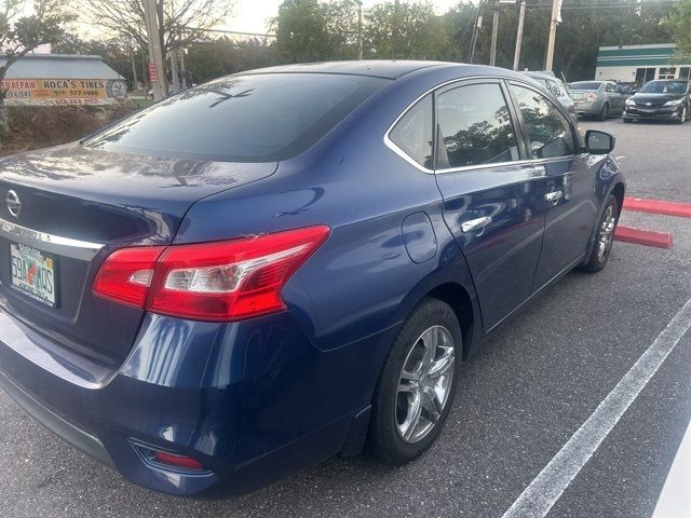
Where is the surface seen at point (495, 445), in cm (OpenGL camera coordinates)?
(68, -84, -261)

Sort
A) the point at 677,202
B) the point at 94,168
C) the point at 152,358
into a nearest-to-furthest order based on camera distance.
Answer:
the point at 152,358 → the point at 94,168 → the point at 677,202

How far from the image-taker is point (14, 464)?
8.19 feet

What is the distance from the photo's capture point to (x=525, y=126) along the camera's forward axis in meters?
3.27

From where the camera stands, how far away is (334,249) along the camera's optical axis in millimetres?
1868

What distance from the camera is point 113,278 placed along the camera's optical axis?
1756 mm

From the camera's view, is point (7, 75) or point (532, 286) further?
point (7, 75)

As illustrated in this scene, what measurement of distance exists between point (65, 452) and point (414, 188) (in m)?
1.93

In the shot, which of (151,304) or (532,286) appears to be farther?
(532,286)

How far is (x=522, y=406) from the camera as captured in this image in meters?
2.92

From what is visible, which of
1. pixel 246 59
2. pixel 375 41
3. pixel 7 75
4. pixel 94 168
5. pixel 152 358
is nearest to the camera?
pixel 152 358

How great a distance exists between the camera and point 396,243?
2098 millimetres

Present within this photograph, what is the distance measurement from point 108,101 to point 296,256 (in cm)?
1523

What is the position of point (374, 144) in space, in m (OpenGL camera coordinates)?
(0.11, 0.44, -2.21)

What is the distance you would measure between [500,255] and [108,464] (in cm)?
191

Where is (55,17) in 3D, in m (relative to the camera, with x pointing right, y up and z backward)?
(-6.20, 5.16, -12.32)

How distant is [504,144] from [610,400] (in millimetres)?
1433

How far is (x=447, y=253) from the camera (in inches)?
91.9

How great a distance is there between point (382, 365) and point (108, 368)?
3.10 feet

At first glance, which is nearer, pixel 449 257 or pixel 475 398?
pixel 449 257

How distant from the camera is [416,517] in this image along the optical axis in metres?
2.19

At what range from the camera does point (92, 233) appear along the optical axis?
1.80 m

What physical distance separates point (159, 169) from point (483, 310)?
162 centimetres
